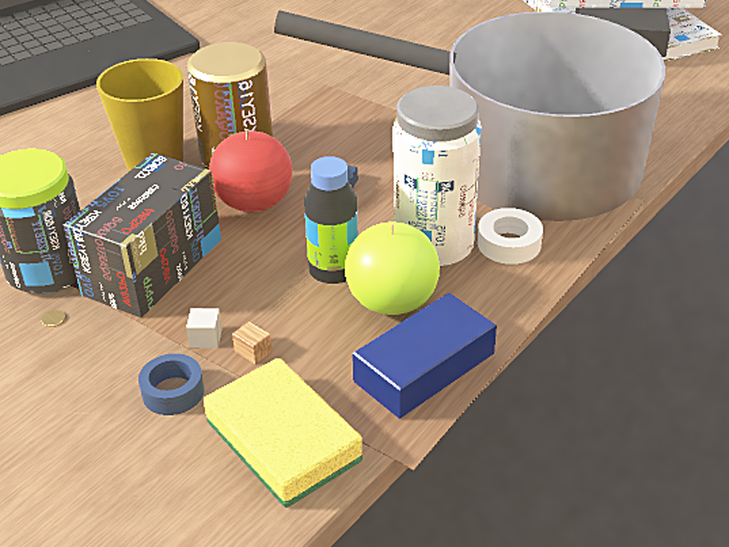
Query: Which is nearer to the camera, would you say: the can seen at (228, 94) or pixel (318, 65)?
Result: the can seen at (228, 94)
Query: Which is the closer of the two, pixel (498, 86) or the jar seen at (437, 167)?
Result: the jar seen at (437, 167)
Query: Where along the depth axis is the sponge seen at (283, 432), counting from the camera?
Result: 0.744 metres
